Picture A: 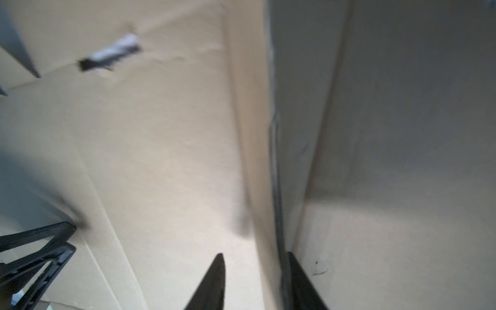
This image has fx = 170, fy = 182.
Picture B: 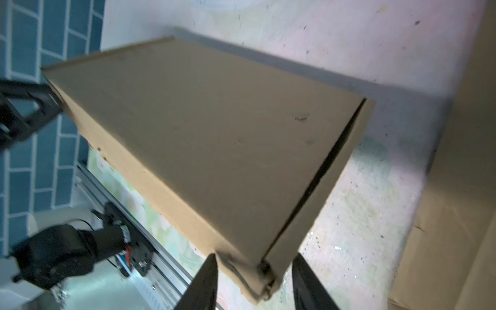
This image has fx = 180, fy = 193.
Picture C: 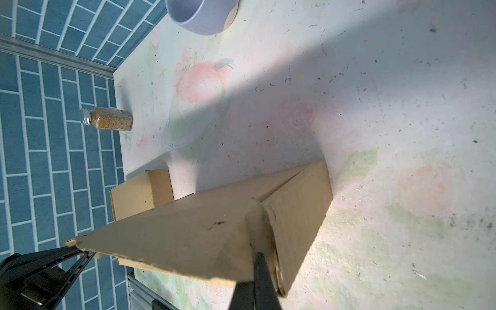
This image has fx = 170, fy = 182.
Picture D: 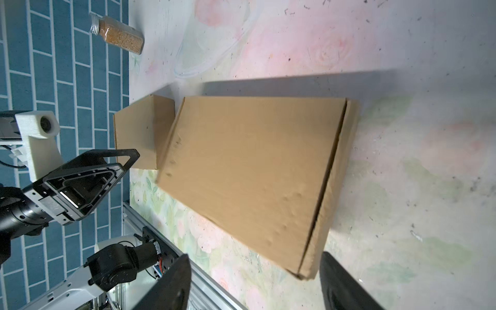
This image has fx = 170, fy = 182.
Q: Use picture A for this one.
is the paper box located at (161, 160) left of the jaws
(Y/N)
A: Y
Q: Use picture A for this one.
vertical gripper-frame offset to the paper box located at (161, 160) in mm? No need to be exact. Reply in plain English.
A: Aligning the fingers with the paper box located at (161, 160), as seen in the wrist camera, takes a vertical move of 30mm up.
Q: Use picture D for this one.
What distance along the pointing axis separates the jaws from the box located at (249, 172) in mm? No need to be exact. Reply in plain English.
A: For the fingertips to be even with the box located at (249, 172), the arm must advance 121mm.
